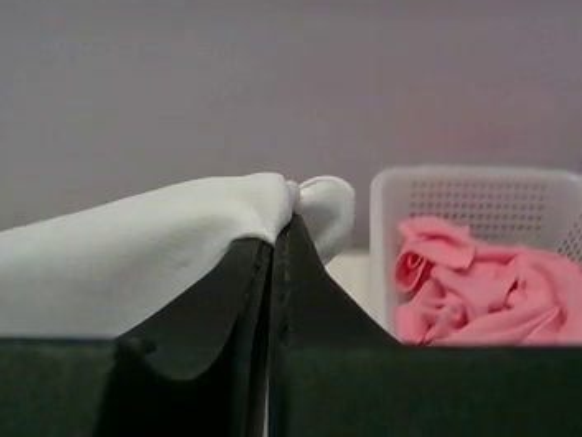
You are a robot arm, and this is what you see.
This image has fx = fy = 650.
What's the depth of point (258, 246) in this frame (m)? 0.120
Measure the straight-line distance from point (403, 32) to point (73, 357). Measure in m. 0.684
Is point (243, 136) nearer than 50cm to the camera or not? No.
